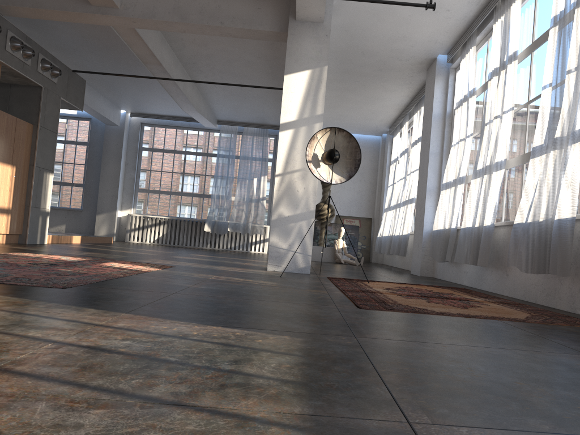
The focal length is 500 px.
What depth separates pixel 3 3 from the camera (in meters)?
6.98

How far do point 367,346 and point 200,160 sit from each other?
47.0 ft

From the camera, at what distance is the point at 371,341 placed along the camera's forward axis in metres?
2.23

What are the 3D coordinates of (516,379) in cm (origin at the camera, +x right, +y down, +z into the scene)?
(72, 53, 175)

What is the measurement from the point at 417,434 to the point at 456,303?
3327 millimetres

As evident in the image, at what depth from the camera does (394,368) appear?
1758mm

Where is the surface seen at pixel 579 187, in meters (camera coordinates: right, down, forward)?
(2.28, -0.35, 4.26)

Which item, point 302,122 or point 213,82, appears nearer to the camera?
point 302,122

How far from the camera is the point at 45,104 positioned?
8.75 meters

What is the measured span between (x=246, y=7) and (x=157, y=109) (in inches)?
334

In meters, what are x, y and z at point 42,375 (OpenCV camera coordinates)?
(-0.72, 0.39, 1.34)

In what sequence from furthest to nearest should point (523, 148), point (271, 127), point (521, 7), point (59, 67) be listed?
point (271, 127)
point (59, 67)
point (521, 7)
point (523, 148)

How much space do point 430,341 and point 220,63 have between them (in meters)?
9.24

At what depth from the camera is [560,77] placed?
4940 millimetres

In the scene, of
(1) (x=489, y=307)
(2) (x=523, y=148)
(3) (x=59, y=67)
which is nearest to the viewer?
(1) (x=489, y=307)

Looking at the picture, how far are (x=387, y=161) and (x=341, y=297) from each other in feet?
37.2

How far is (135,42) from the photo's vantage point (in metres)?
8.33

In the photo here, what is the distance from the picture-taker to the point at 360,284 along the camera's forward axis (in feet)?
18.5

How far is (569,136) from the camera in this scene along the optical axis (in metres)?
4.63

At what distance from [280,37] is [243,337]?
6100 mm

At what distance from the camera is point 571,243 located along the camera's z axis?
13.9ft

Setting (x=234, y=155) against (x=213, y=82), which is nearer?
(x=213, y=82)

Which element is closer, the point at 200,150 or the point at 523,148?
the point at 523,148
